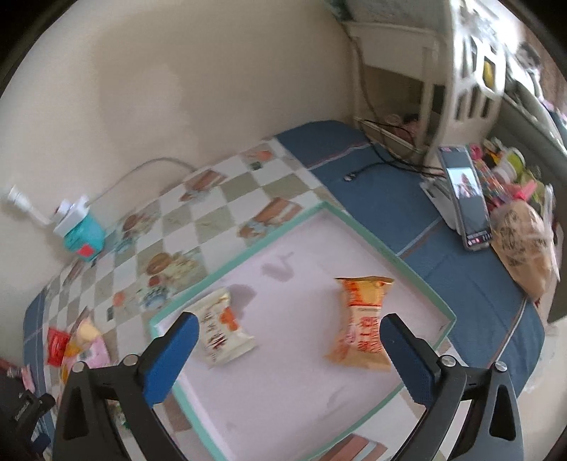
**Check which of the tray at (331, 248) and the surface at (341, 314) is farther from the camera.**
tray at (331, 248)

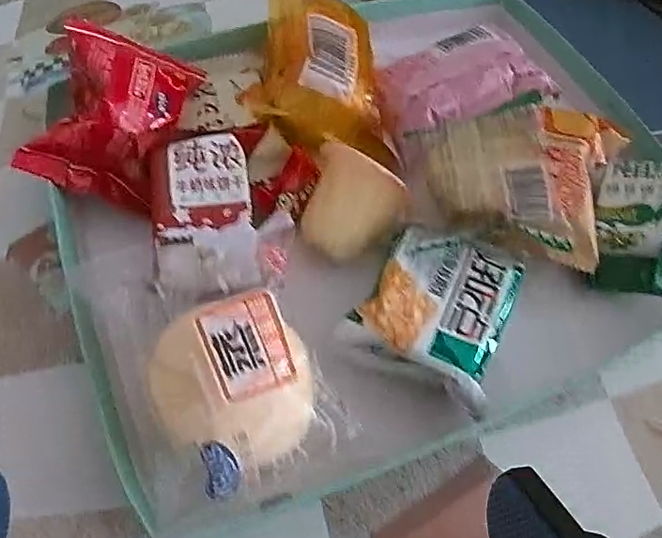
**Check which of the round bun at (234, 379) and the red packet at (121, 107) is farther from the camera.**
red packet

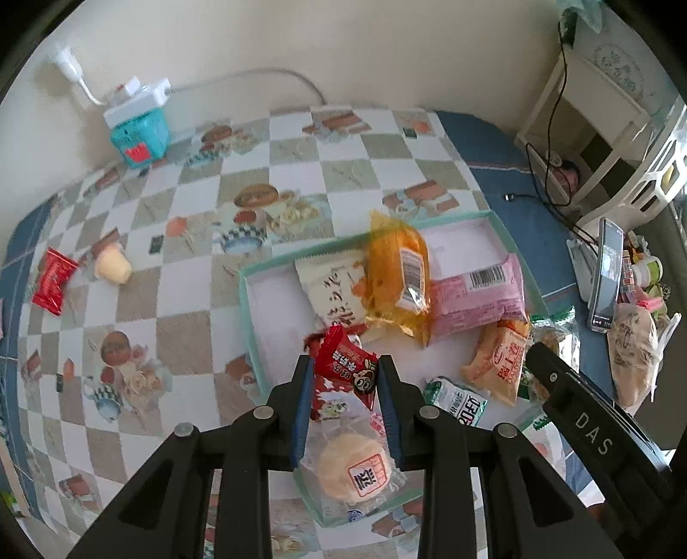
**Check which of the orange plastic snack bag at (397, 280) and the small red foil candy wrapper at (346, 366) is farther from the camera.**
orange plastic snack bag

